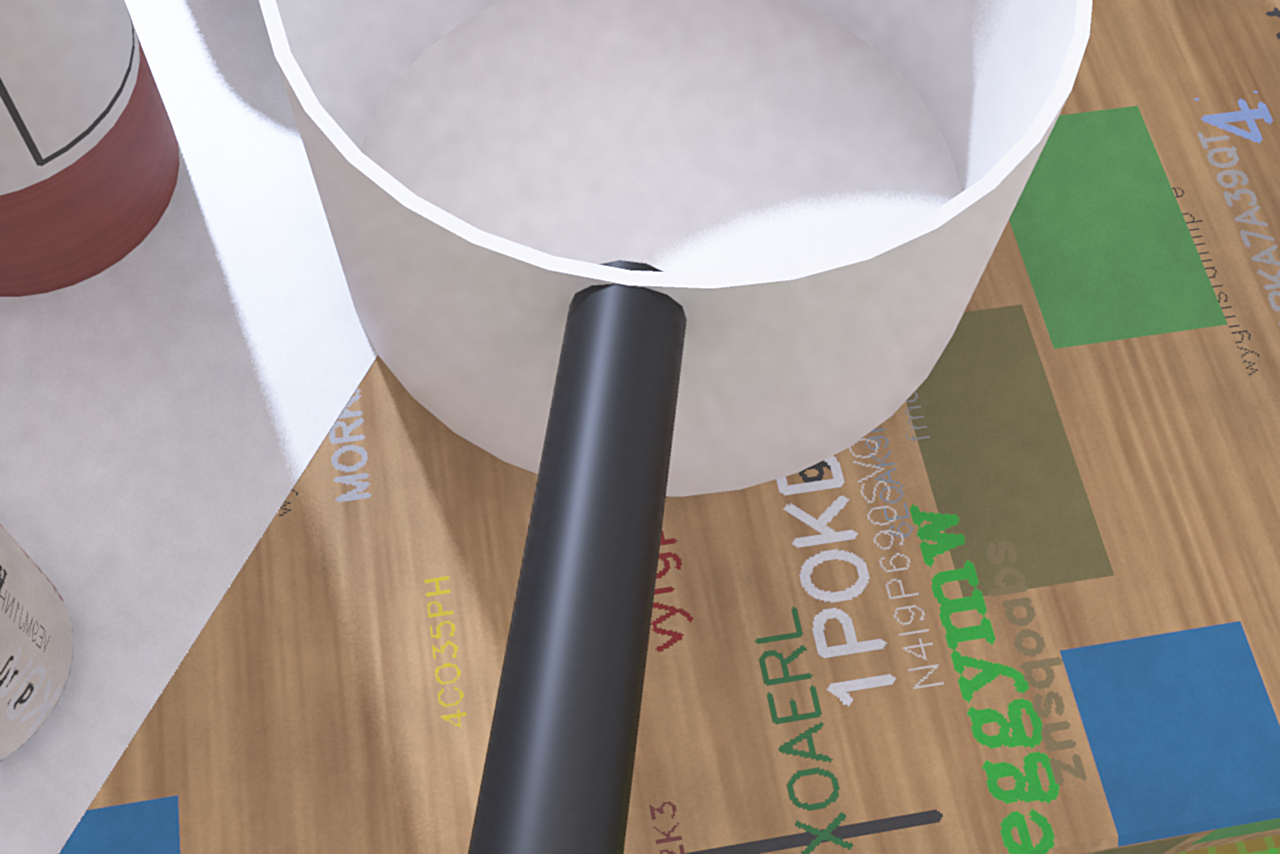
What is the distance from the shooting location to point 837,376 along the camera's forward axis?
0.315m

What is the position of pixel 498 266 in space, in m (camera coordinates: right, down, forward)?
(-0.026, -0.029, 0.274)

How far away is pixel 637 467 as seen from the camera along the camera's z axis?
24.5 cm

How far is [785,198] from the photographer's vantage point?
38.8 centimetres

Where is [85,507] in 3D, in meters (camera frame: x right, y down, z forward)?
(-0.128, 0.019, 0.347)

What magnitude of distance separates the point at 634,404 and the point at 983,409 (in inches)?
5.63

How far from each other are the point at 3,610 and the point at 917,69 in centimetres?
26.1

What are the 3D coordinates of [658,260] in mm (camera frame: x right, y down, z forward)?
(5, -42, 378)

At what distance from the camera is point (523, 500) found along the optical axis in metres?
0.351

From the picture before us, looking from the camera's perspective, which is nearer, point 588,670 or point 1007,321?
point 588,670

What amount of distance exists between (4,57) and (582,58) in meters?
0.154

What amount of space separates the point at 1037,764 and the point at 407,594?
14.5 centimetres

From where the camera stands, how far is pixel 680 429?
1.049 ft

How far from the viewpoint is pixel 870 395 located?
0.336m

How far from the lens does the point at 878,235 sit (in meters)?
0.384

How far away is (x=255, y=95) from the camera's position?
40.3cm

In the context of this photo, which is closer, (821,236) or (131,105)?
(131,105)

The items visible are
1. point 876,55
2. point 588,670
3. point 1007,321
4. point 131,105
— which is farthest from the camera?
point 876,55

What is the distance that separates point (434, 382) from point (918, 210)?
136 mm

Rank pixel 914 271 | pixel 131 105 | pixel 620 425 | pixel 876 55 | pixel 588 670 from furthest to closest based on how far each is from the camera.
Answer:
pixel 876 55 → pixel 131 105 → pixel 914 271 → pixel 620 425 → pixel 588 670

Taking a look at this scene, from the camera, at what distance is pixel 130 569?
1.116 ft

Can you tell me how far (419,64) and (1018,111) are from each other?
0.161m

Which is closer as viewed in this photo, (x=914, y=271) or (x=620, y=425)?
(x=620, y=425)
